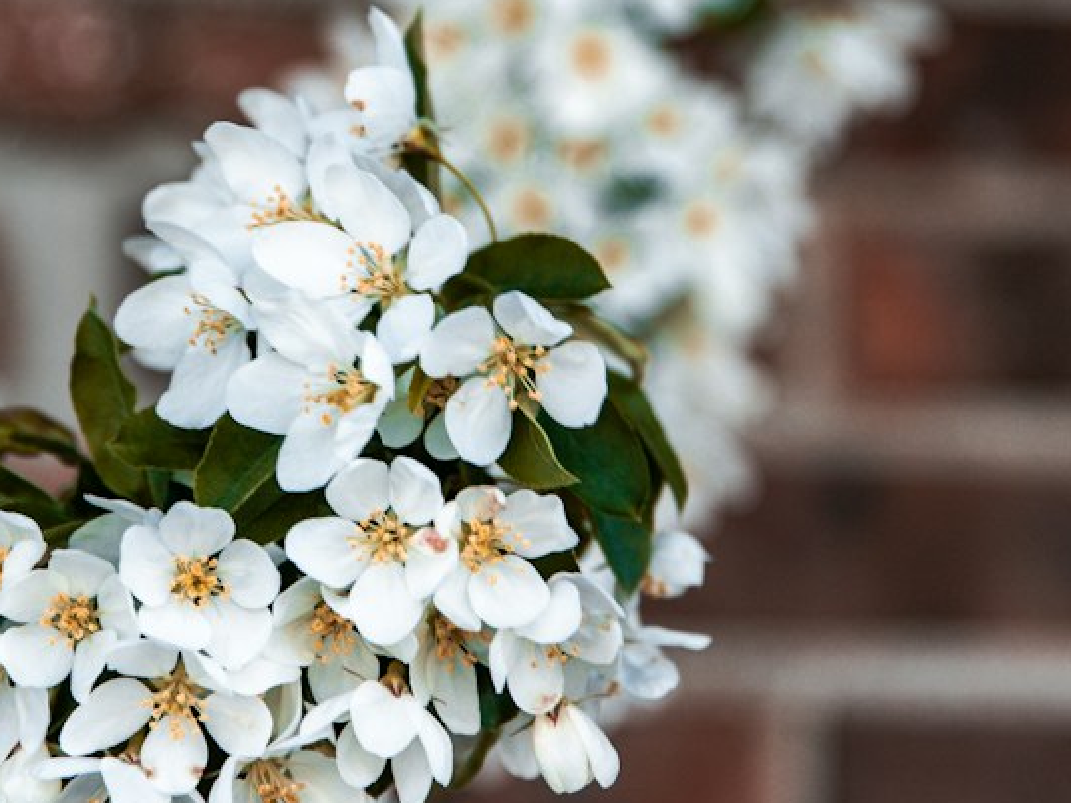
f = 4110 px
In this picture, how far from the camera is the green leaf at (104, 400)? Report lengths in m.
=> 0.750 meters
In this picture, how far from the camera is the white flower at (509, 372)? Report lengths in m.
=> 0.742 meters
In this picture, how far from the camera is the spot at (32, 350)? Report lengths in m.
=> 1.205 meters
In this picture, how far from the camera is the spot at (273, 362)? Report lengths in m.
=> 0.735 meters
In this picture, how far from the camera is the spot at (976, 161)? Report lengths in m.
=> 1.220 meters
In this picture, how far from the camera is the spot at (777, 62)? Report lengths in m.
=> 1.046 meters
